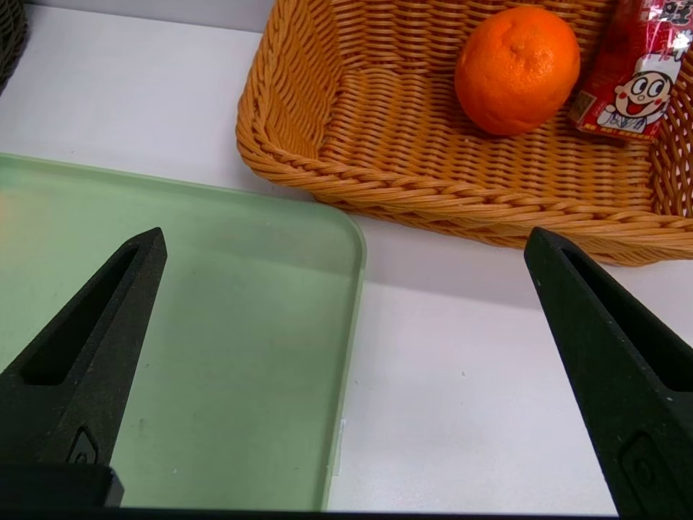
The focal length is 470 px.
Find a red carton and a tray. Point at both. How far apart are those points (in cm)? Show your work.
Red carton: pixel (638, 71), depth ≈ 27.0 cm
Tray: pixel (198, 326), depth ≈ 28.5 cm
Gap across the image ≈ 29.9 cm
Depth gap = 28.5 - 27.0 = 1.5 cm
Distance = √(gap across the image² + depth gap²) = √(29.9² + 1.5²) = 29.9 cm
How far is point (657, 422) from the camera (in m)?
0.070
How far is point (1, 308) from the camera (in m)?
0.291
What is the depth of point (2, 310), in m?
0.291
